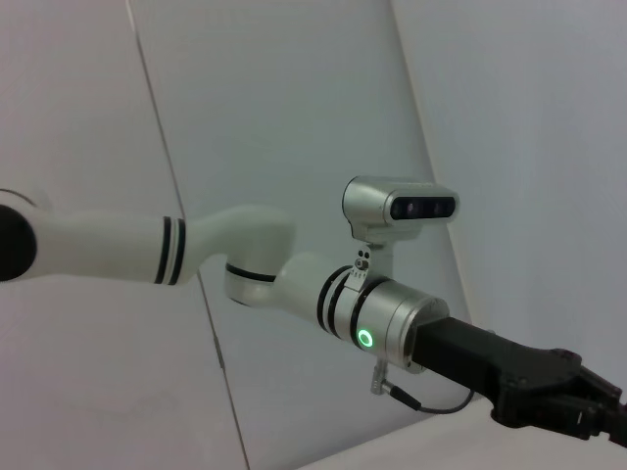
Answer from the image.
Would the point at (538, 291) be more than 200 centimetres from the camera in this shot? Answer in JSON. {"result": false}
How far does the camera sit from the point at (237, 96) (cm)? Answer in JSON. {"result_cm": 89}
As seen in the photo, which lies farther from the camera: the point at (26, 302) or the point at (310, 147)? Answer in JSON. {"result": "point at (310, 147)"}
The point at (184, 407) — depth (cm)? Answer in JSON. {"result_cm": 83}
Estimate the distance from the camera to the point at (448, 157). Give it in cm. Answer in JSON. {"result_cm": 97}
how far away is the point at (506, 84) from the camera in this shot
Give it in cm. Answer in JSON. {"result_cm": 83}
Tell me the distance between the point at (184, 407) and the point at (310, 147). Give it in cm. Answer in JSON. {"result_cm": 43}
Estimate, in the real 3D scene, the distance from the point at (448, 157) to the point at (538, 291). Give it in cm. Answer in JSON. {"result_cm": 26}
